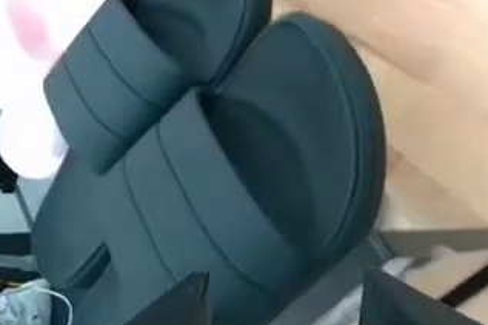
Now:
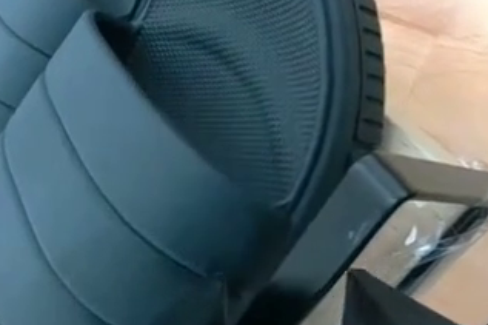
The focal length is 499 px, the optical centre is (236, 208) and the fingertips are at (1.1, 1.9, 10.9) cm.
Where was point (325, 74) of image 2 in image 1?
[353, 168]
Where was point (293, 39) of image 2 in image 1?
[330, 134]
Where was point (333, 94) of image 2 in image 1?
[357, 184]
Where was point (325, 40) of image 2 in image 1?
[354, 142]
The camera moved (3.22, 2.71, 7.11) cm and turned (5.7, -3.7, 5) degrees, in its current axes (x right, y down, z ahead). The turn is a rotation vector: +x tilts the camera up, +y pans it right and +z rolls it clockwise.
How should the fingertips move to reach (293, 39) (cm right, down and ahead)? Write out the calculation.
In image 1: (330, 134)
Lens distortion: small
Without the rotation = (330, 134) rotated by (-5.7, 3.7, -5) degrees = (358, 174)
Shift in y = 174 - 39 = 135 px
Pixels from centre = 174 - 208 = -34 px
Depth = (focal length * move down - pixels from centre * move ahead) / shift = (499 * 2.71 - (-34) * 7.11) / 135 = (1352.29 - (-241.74)) / 135 = 1594.03 / 135 = 11.8 cm
Right of the camera = (x - centre x) * depth / focal length = (293 - 236) * 11.8 / 499 = 1.3 cm
Down from the camera = (y - centre y) * depth / focal length = (39 - 208) * 11.8 / 499 = -4.0 cm
Offset = (right, down, depth) - fingertips = (1.3, -4.0, 11.8) - (1.1, 1.9, 10.9) = (0.2, -5.9, 0.9) cm
Is that point where the fingertips would close? no
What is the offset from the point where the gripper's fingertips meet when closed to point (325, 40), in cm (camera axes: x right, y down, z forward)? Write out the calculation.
In image 1: (354, 142)
Lens distortion: small
Without the rotation = (354, 142) rotated by (-5.7, 3.7, -5) degrees = (383, 180)
Shift in y = 180 - 40 = 140 px
Pixels from centre = 180 - 208 = -28 px
Depth = (focal length * move down - pixels from centre * move ahead) / shift = (499 * 2.71 - (-28) * 7.11) / 140 = (1352.29 - (-199.08)) / 140 = 1551.37 / 140 = 11.1 cm
Right of the camera = (x - centre x) * depth / focal length = (325 - 236) * 11.1 / 499 = 2.0 cm
Down from the camera = (y - centre y) * depth / focal length = (40 - 208) * 11.1 / 499 = -3.7 cm
Offset = (right, down, depth) - fingertips = (2.0, -3.7, 11.1) - (1.1, 1.9, 10.9) = (0.9, -5.6, 0.2) cm
Is that point where the fingertips would close? no
